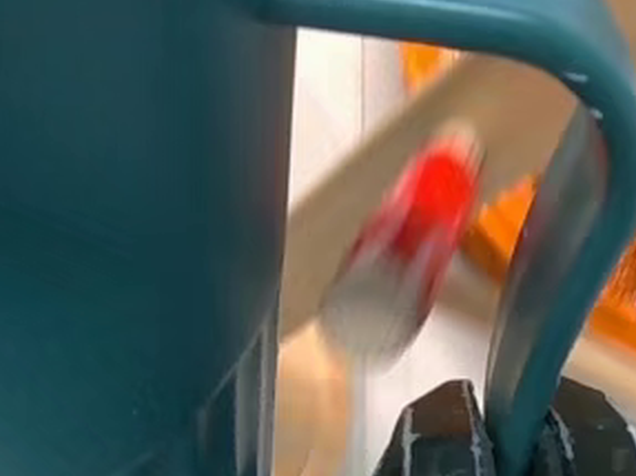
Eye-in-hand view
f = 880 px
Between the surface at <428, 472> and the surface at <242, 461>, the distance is 1 inch.
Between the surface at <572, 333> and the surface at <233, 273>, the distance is 1 inch.
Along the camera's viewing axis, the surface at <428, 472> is 3 inches out.
